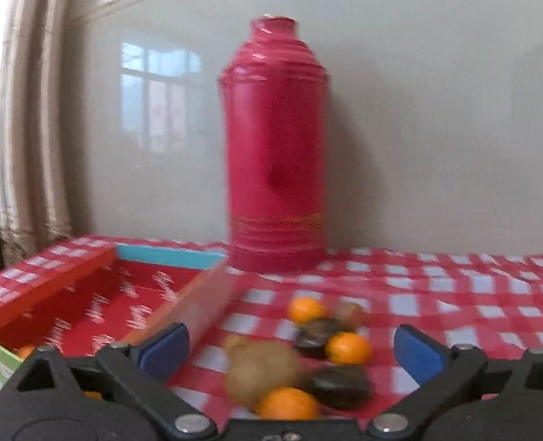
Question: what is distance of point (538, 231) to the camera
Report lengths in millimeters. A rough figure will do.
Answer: 470 mm

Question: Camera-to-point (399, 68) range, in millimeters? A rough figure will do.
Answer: 494 mm

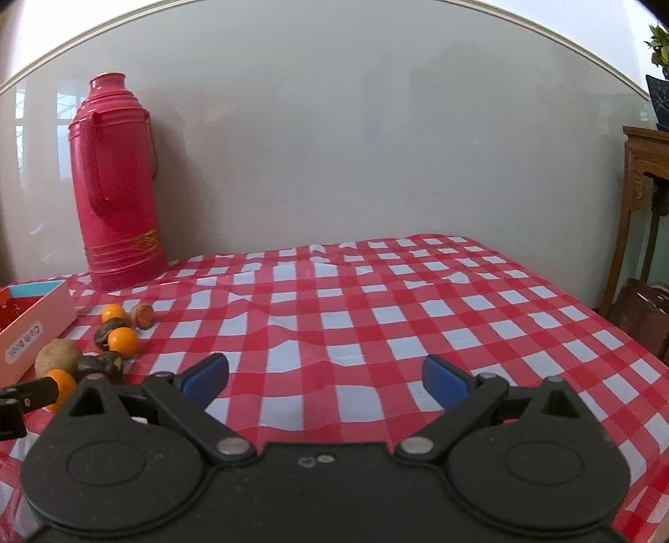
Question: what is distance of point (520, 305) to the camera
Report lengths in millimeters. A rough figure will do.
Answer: 318 mm

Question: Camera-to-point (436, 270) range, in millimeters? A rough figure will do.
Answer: 429 mm

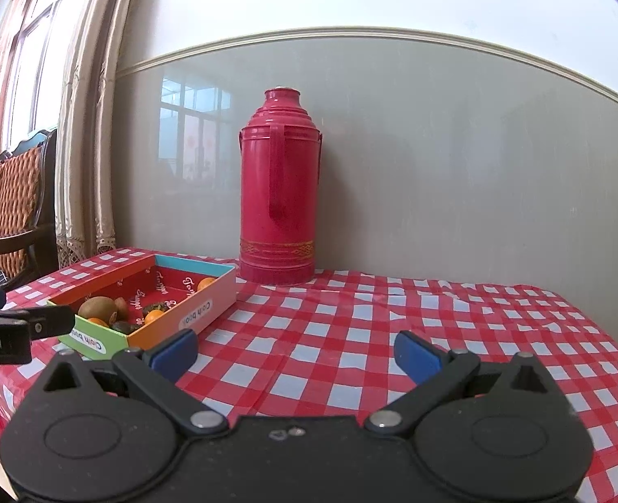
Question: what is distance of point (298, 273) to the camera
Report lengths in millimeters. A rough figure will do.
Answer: 559 mm

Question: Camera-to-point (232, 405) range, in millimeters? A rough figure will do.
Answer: 247 mm

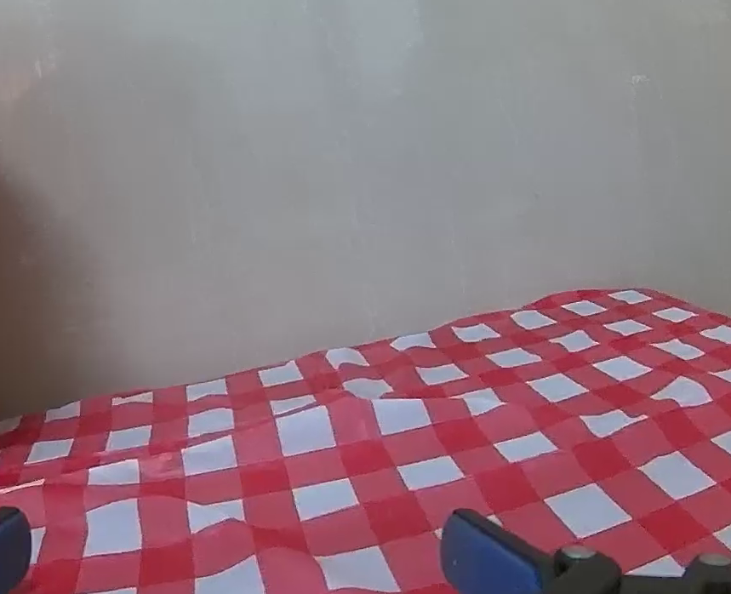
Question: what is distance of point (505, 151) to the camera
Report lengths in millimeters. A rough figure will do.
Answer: 544 mm

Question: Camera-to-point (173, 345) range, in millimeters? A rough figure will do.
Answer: 495 mm

